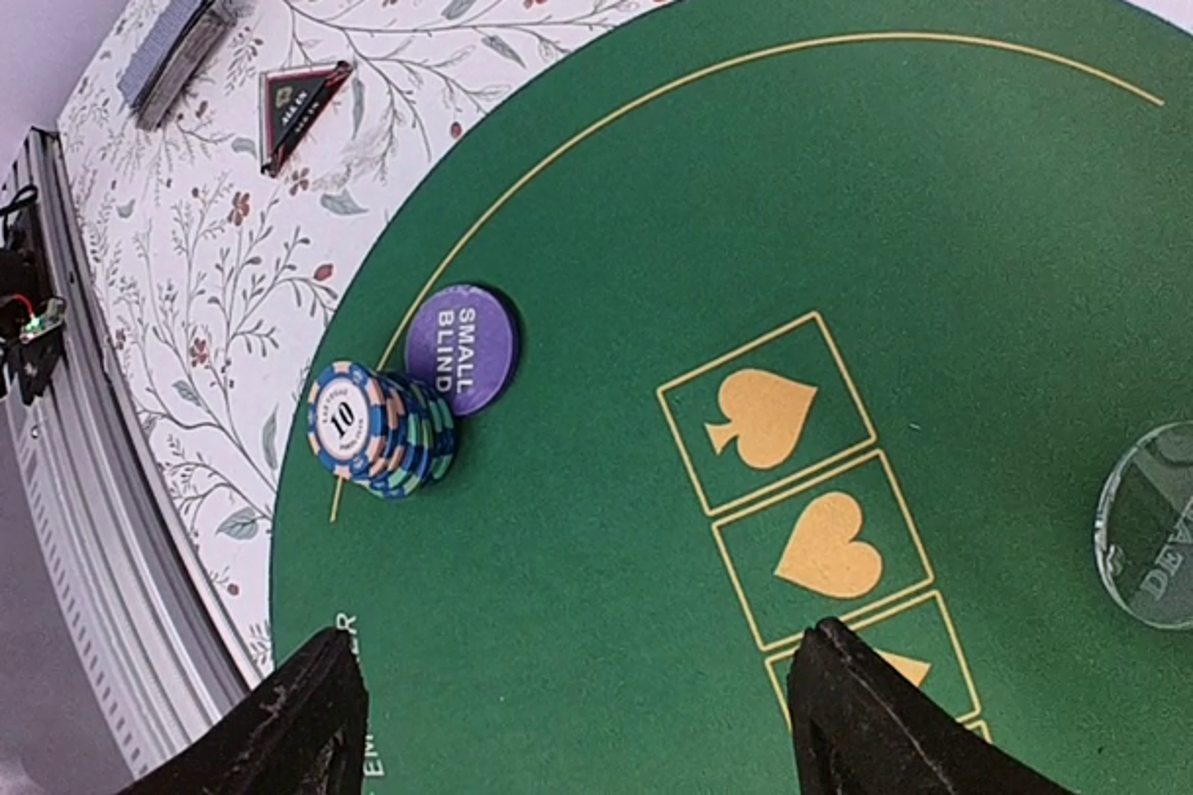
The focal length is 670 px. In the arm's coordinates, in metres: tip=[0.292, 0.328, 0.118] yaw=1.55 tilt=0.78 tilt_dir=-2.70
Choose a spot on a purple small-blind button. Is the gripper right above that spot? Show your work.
Purple small-blind button: pixel (466, 344)
Spot straight below the gripper: (718, 570)
Gap right in the image ≈ -0.085 m
Gap up in the image ≈ 0.077 m
Image right, in the arm's axes = (cos(yaw), sin(yaw)) = (cos(1.55), sin(1.55)) = (0.021, 1.000)
Image up, in the arm's axes = (-sin(yaw), cos(yaw)) = (-1.000, 0.021)
Move = gap right * image right + gap up * image up = -0.085 * (0.021, 1.000) + 0.077 * (-1.000, 0.021) = (-0.079, -0.083) m
Target = tip + move = (0.292, 0.328) + (-0.079, -0.083) = (0.213, 0.245) m
Length of the move = sqrt((-0.079)^2 + (-0.083)^2) = 0.115 m
Lined up (within 0.02 m)? 0.115 >= 0.02, so no
